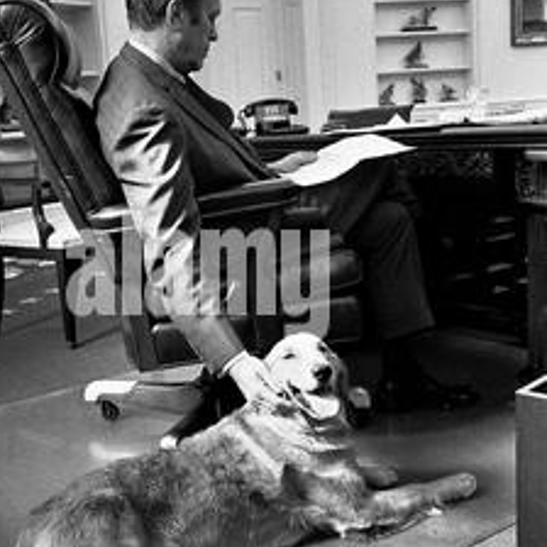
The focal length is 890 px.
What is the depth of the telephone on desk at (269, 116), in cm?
327.1
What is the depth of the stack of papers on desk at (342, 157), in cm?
202.3
